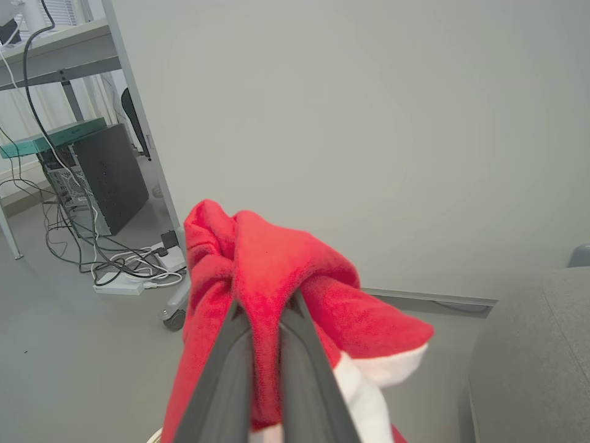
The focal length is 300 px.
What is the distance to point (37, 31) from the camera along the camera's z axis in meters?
0.745

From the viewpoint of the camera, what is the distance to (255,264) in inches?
3.36

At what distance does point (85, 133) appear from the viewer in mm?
1376

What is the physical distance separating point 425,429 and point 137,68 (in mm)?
965

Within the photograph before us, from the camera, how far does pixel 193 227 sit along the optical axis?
12.2 centimetres

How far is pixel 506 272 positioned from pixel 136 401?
89.6cm

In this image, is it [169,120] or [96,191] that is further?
[96,191]

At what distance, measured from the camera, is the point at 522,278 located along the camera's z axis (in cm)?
70.4

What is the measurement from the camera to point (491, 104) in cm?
56.8

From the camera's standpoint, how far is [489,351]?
0.442 meters

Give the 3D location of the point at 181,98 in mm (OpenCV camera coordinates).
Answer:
(-259, -280, 685)

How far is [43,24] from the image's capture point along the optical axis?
0.800m

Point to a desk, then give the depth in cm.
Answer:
[67, 56], 77.1 cm

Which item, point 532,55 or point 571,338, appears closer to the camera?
point 571,338

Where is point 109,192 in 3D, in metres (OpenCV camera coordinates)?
(-0.947, -0.148, 1.456)

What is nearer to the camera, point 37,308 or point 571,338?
point 571,338

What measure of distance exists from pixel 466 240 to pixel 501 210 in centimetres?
9.0

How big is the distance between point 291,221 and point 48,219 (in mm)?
1808
